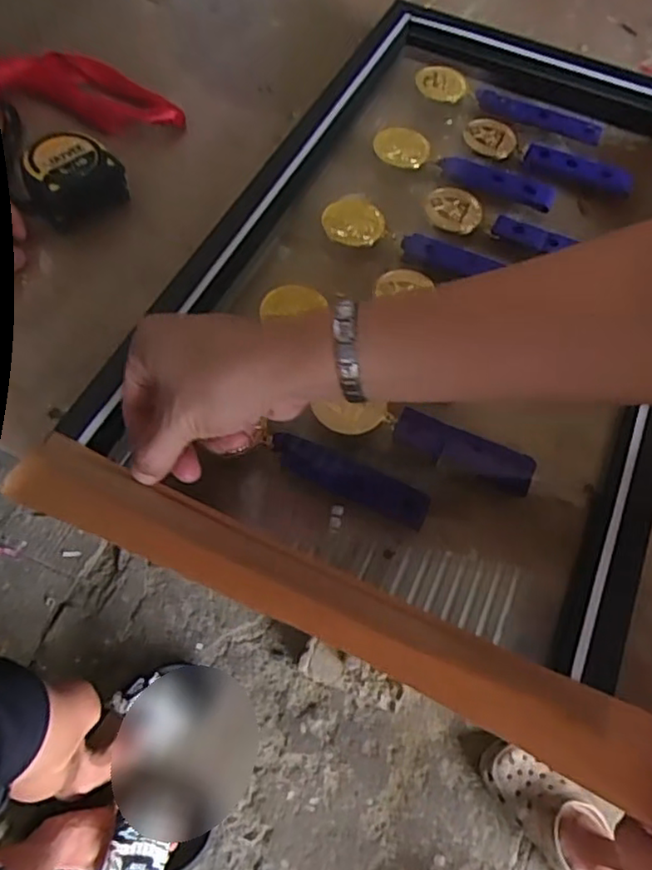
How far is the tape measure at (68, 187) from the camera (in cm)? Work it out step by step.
Opposite edges: (23, 181), (127, 181)
Real size: about 8.2 cm
Size in the image = 127 - 23 = 104 px
Focal length: about 630 px
Distance from the camera = focal length * real size / size in the image = 630 * 8.2 / 104 = 49.7 cm
